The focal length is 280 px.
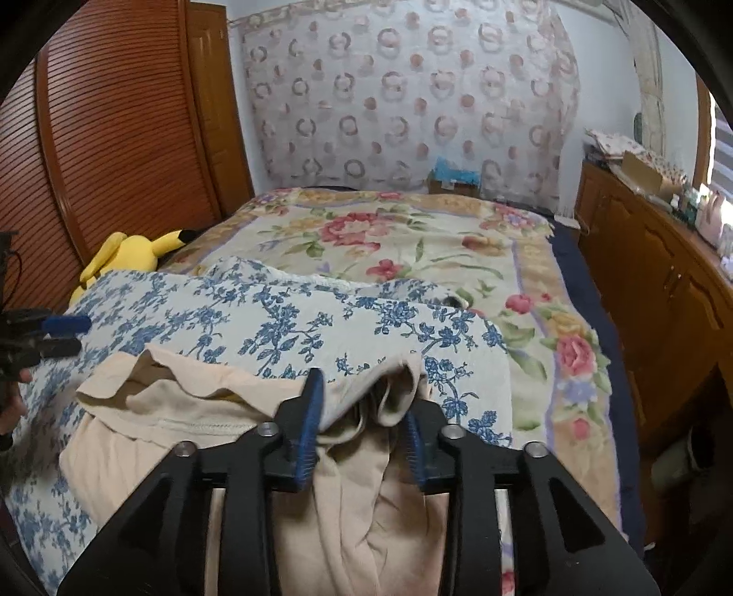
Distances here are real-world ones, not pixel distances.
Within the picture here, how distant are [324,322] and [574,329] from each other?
620 millimetres

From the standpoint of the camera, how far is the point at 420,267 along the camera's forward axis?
774 millimetres

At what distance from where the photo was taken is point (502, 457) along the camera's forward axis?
65mm

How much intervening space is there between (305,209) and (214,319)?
99.7cm

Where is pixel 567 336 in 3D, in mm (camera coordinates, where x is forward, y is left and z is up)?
(526, -485, -77)

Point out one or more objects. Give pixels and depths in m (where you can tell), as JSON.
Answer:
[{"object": "wooden cabinet", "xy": [664, 275]}, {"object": "yellow plush toy", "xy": [133, 256], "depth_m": 0.650}, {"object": "rose-patterned blanket", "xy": [412, 238], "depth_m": 0.910}, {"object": "quilt", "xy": [298, 321], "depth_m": 0.256}, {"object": "beige garment", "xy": [183, 412]}, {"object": "wooden slatted door", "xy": [91, 137]}]

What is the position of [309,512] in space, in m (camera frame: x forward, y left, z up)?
(0.093, 0.020, -0.086)

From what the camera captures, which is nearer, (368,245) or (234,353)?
(234,353)

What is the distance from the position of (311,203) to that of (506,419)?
1.206 metres

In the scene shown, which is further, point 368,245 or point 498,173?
point 498,173

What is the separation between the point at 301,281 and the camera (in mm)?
749

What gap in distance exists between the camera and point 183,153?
36.23 inches

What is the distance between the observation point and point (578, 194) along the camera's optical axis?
1358mm

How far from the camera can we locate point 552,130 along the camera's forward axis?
3.855 ft

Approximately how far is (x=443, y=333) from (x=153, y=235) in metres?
1.132

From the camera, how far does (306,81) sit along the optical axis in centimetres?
145.8

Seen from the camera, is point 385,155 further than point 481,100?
Yes

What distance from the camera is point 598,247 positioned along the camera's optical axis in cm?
116.2
